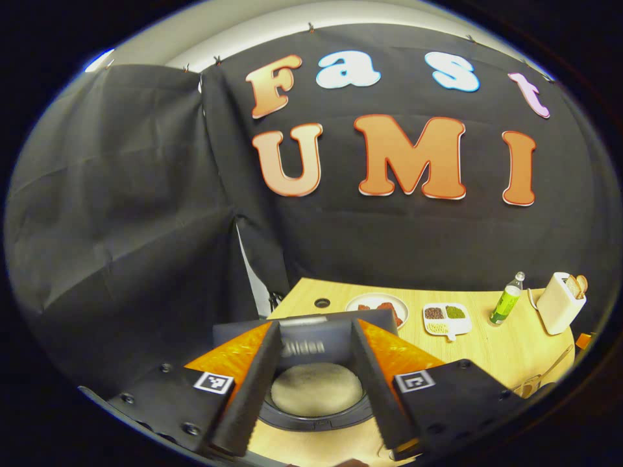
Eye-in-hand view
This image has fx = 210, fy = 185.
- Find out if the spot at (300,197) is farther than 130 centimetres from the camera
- no
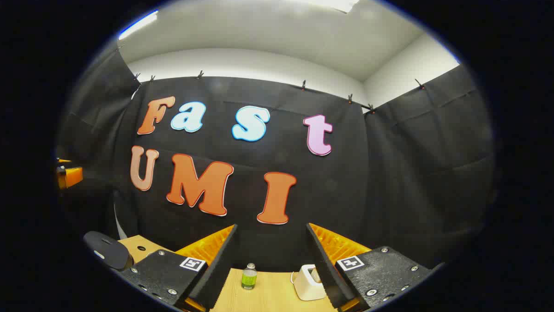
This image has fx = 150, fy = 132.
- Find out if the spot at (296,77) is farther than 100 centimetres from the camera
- yes
